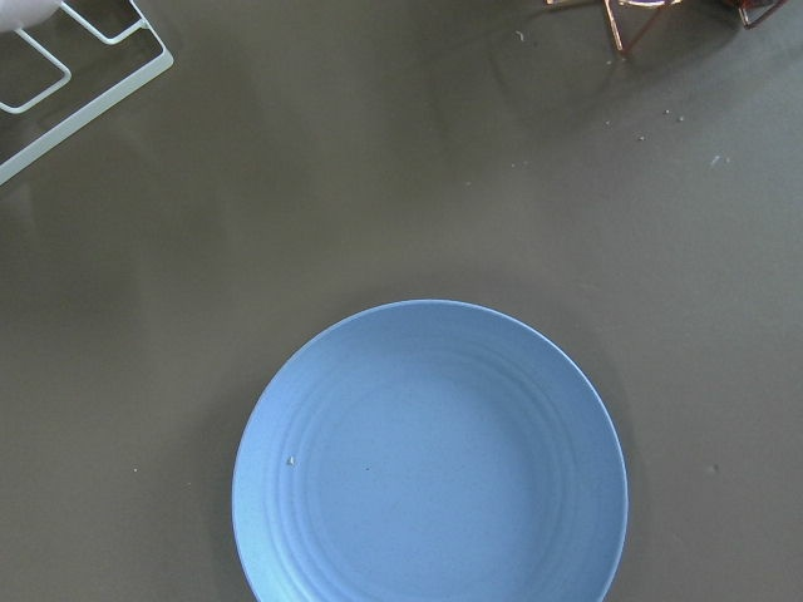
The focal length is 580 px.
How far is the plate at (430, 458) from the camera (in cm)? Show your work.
Physical size ≈ 22.1 cm
Edges: (237, 450), (621, 450)
Size in the image = 621 − 237 = 384 px
Distance from the camera = focal length × physical size ÷ size in the image = 580 × 22.1 ÷ 384 = 33.4 cm
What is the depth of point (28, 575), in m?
0.349
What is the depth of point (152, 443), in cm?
35.7
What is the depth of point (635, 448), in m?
0.365
